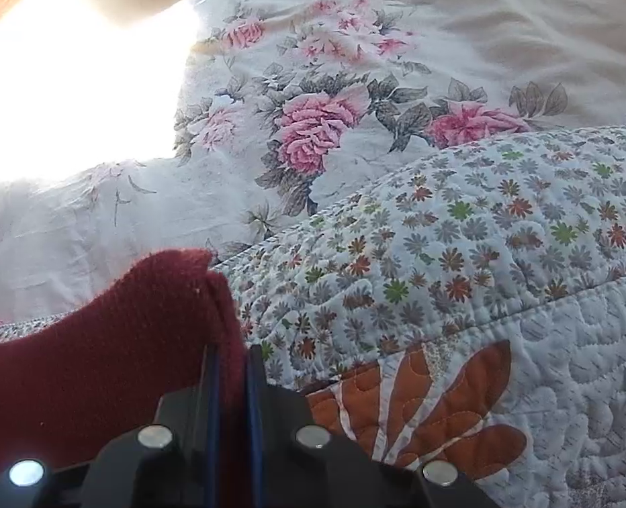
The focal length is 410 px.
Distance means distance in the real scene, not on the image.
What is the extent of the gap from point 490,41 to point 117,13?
5.178 feet

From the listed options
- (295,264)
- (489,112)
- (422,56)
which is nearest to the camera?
(295,264)

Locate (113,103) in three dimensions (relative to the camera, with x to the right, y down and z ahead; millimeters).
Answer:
(-457, -364, 846)

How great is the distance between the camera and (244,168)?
22.91 inches

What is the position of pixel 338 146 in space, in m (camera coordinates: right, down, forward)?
(0.035, -0.132, 0.501)

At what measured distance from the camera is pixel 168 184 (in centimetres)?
63.3

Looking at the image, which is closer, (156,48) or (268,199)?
(268,199)

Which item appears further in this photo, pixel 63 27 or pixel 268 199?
pixel 63 27

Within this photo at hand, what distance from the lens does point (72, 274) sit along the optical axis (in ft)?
2.213

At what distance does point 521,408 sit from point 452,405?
3.9cm

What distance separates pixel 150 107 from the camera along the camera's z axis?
764 mm

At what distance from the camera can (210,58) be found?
721 mm

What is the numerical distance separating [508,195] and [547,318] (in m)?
0.074

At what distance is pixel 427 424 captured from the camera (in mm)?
205

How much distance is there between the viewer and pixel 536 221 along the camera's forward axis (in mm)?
209

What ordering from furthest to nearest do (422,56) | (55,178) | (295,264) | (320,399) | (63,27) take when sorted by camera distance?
(63,27) > (55,178) > (422,56) > (295,264) > (320,399)

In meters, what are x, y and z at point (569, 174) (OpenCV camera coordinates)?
(0.161, -0.048, 0.215)

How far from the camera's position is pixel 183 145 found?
666 mm

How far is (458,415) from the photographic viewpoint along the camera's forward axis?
203 millimetres

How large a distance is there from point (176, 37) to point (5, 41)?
1.234 meters

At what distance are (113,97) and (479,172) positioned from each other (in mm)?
899

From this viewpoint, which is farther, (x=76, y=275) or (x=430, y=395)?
(x=76, y=275)

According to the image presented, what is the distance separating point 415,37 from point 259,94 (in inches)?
10.22
